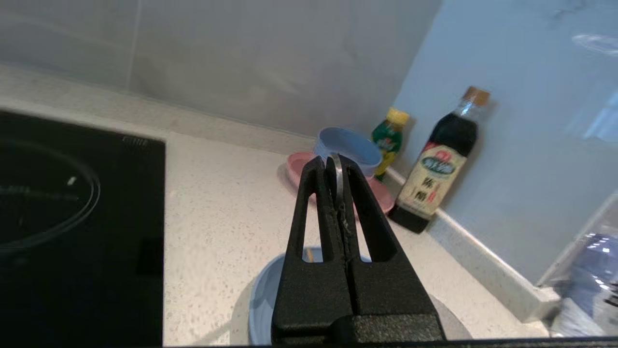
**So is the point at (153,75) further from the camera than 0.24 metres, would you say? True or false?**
True.

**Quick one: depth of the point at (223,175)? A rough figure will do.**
I'd say 0.47 metres.

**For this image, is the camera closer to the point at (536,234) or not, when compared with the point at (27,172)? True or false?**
False.

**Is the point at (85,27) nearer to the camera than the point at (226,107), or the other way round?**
It's the point at (85,27).

